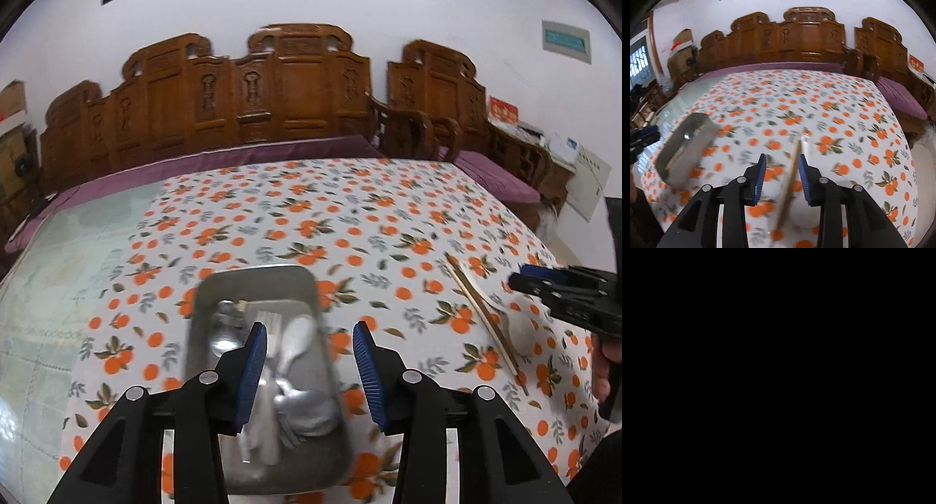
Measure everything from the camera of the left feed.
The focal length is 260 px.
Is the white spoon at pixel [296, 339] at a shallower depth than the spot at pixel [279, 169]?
Yes

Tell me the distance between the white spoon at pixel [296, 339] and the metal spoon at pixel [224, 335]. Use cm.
approx 7.2 cm

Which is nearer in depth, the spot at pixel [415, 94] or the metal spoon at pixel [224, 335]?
It's the metal spoon at pixel [224, 335].

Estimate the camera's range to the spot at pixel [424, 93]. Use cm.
Looks like 112.7 cm.

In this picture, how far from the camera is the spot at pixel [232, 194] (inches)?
It's about 19.7 in away.

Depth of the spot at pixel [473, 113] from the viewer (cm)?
About 117.5 cm.

